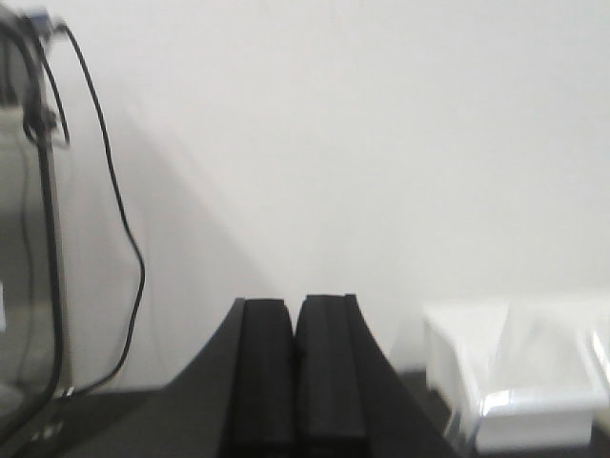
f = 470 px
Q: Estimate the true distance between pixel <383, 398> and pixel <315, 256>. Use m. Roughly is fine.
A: around 0.72 metres
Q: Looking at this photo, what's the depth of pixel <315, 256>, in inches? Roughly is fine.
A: around 32 inches
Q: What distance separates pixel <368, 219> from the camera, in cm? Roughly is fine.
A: around 80 centimetres
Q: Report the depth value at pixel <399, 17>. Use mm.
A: around 787 millimetres
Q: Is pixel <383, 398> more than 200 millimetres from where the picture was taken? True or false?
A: false
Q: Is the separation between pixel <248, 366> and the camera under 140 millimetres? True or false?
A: true
